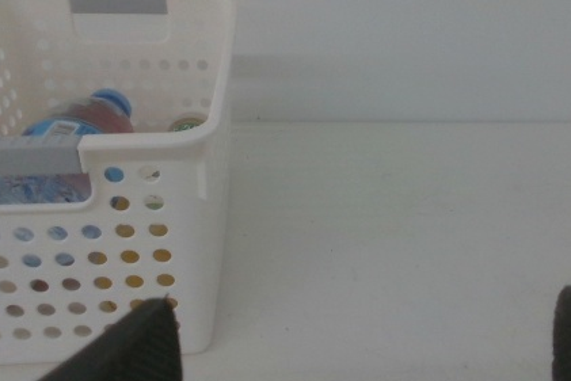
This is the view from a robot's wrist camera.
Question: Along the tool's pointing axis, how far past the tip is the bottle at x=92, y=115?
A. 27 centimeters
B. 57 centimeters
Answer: A

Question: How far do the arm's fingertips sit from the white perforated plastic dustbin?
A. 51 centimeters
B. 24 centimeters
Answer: B

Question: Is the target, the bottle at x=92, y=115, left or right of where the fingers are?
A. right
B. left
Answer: B

